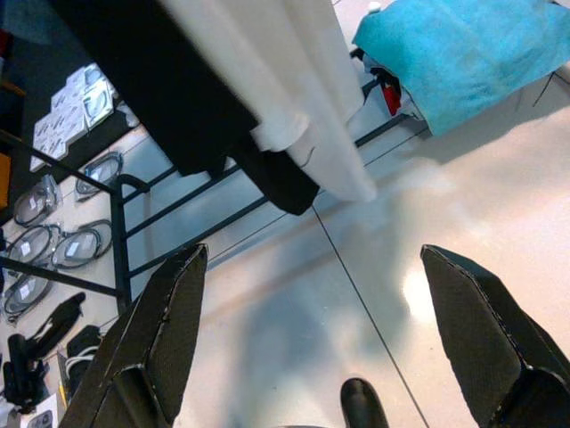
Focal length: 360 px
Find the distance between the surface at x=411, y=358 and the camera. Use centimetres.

63.0 cm or so.

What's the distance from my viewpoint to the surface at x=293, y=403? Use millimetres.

Roughly 683 mm.

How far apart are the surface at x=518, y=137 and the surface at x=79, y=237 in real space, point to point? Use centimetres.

Best guess: 130.3 cm.

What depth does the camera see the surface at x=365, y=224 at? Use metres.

Estimated at 0.769 m.

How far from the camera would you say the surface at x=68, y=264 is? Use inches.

The camera is 47.7 in from the surface at x=68, y=264.

